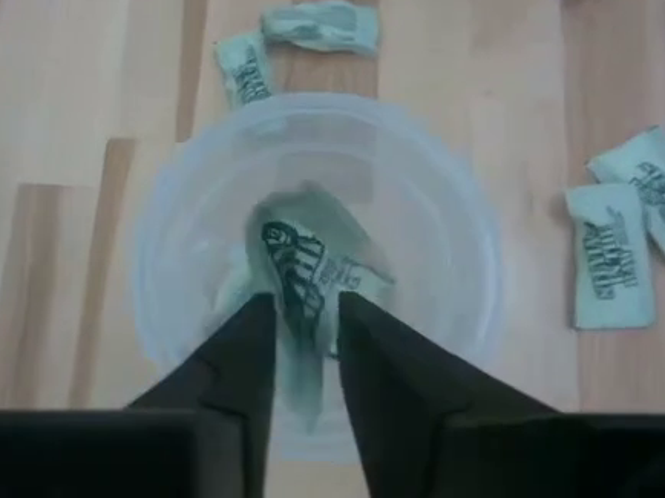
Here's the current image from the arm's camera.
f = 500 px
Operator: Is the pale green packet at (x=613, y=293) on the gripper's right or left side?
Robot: right
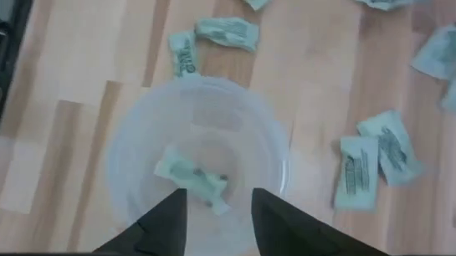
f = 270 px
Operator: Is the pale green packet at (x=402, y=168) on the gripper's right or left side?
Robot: right
